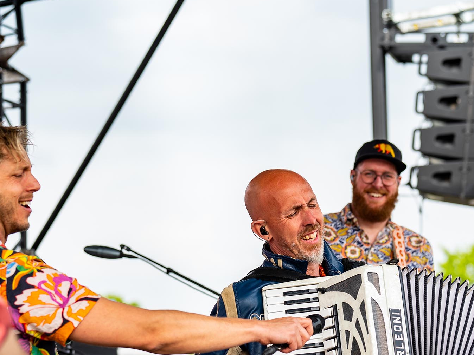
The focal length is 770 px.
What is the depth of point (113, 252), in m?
4.473
